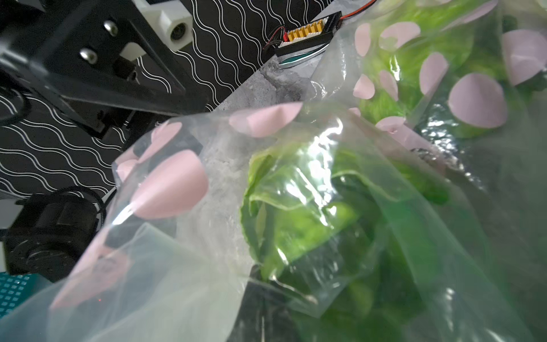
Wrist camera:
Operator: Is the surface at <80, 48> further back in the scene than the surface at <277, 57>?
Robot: no
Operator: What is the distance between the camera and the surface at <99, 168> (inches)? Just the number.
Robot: 20.1
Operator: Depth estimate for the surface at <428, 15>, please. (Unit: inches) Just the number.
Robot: 4.6
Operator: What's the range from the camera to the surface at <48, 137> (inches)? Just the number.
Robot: 17.0
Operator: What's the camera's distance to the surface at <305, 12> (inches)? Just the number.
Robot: 20.5
